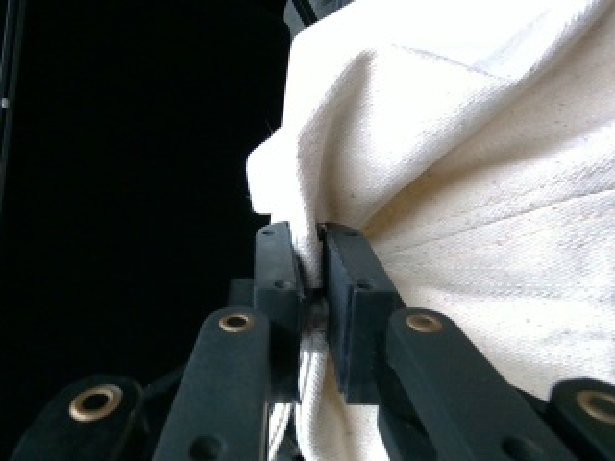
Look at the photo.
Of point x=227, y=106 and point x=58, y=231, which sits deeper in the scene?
Point x=227, y=106

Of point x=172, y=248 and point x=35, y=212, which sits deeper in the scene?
Point x=172, y=248

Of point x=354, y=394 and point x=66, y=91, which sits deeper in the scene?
Point x=66, y=91

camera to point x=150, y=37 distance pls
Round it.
Approx. 120 cm

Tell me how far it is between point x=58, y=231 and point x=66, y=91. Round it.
Approx. 37 cm

